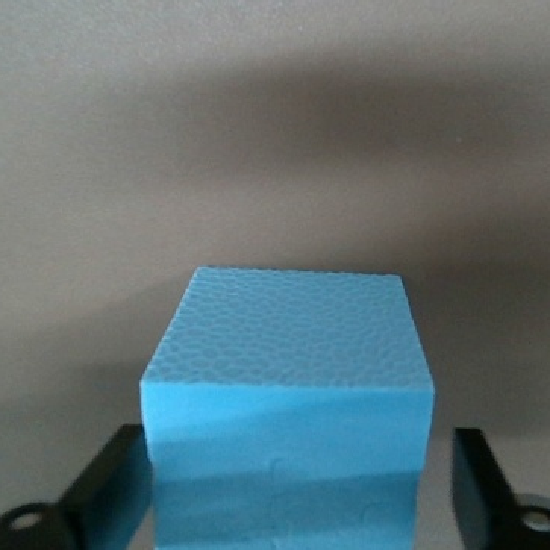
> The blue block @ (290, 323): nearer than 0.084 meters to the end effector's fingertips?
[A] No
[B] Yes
B
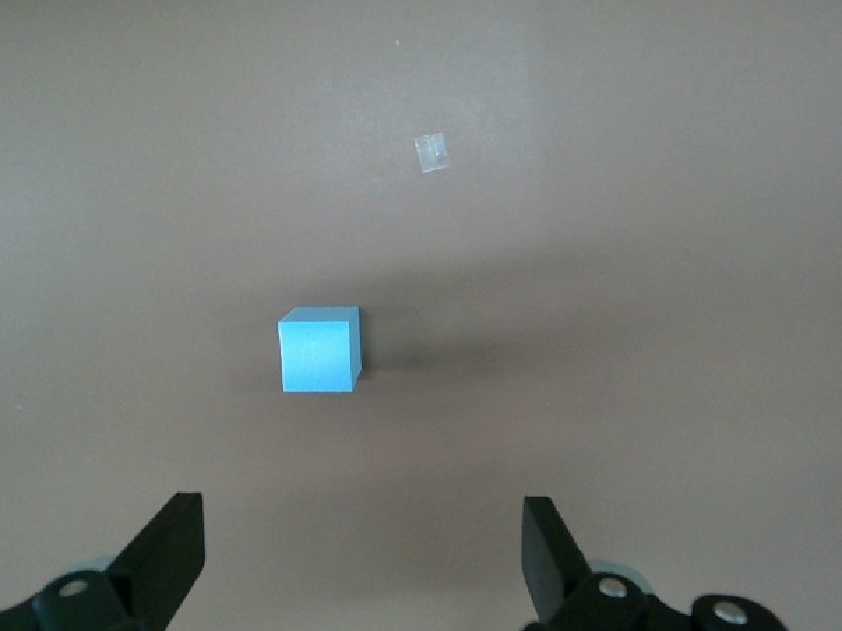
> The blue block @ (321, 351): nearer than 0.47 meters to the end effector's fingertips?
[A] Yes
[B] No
A
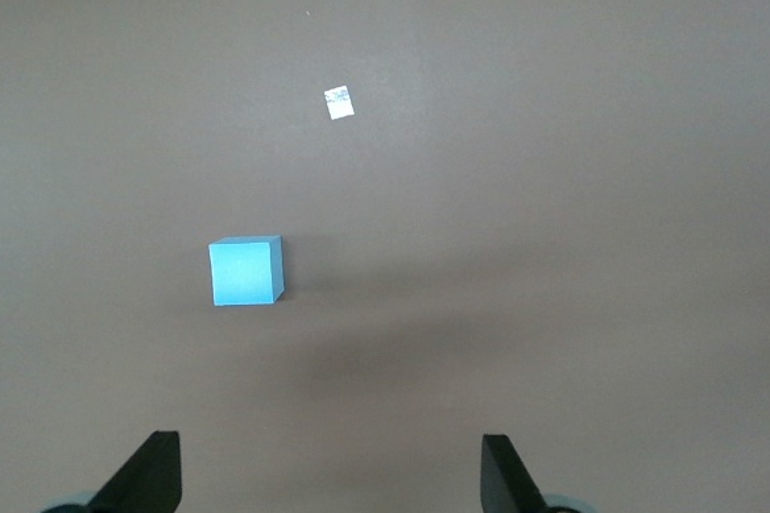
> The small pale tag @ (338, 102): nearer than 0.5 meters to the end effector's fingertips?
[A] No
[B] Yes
B
